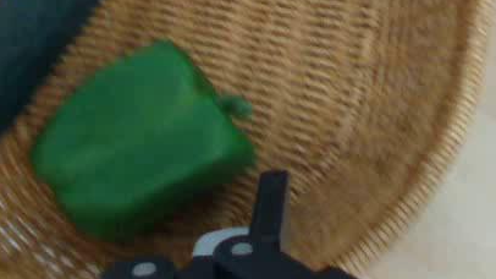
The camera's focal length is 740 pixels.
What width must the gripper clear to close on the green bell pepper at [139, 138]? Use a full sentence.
The green bell pepper at [139, 138] is approximately 0.076 metres in width.
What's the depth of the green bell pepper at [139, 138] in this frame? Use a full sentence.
The distance from the camera to the green bell pepper at [139, 138] is 0.287 metres.
